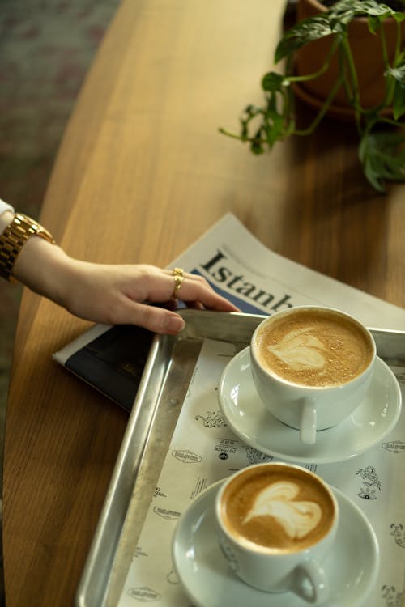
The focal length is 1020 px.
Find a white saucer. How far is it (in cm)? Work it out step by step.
Position in the image: (287, 437)
Edge pixels: (221, 411), (394, 424)
Apparent span = sqrt((394 - 221)^2 + (424 - 411)^2) = 173 px
True span: about 14.7 cm
Depth = focal length * true span / apparent span = 1020 * 14.7 / 173 = 86.7 cm
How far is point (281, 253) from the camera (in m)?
1.14
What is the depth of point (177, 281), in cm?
102.8
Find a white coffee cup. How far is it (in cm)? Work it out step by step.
Position in the image: (312, 366)
Edge pixels: (310, 443), (313, 306)
Apparent span = sqrt((313 - 310)^2 + (443 - 306)^2) = 137 px
True span: about 11.5 cm
Depth = focal length * true span / apparent span = 1020 * 11.5 / 137 = 85.6 cm
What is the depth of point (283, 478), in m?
0.77
